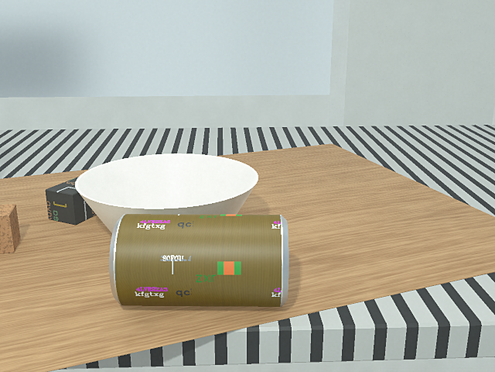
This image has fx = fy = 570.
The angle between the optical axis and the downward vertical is 72 deg.
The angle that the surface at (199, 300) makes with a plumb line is 33 deg.
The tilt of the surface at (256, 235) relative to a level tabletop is 34 deg.
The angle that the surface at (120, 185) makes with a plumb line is 31 deg.
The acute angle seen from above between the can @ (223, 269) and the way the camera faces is 89 deg.
